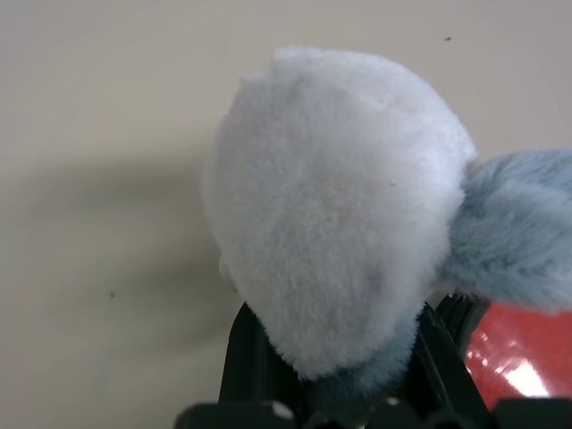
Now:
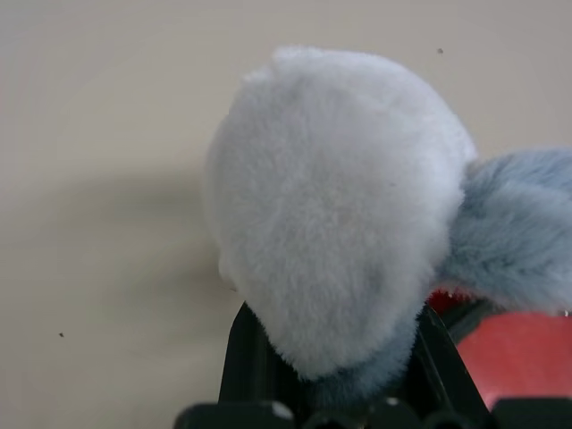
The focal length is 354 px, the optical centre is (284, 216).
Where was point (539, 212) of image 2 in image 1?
on the gripper
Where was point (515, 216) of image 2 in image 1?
on the gripper
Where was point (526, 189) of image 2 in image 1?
on the gripper
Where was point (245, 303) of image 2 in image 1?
on the gripper
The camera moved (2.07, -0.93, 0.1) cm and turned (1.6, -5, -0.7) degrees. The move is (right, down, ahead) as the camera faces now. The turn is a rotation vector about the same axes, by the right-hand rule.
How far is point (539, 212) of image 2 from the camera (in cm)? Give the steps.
In image 1: it moves with the camera, so can't triangulate
Estimated depth ≈ 5.7 cm
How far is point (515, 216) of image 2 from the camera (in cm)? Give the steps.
In image 1: it moves with the camera, so can't triangulate
Estimated depth ≈ 5.9 cm
